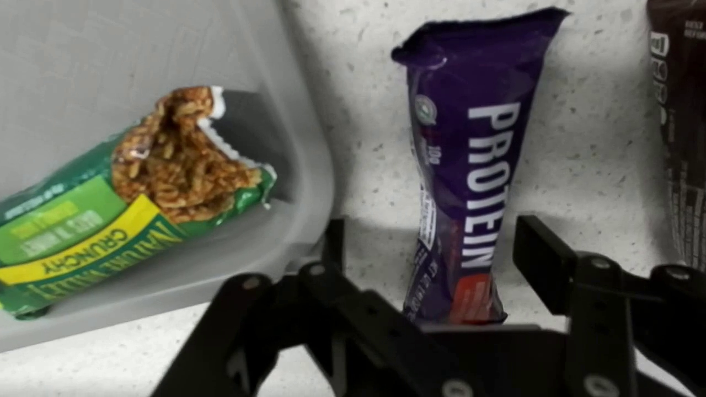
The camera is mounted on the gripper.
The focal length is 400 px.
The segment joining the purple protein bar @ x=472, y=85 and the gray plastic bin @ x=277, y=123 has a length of 6.2 cm.
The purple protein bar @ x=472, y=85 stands 3.4 cm high.
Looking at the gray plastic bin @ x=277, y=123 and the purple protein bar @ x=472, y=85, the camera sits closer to the purple protein bar.
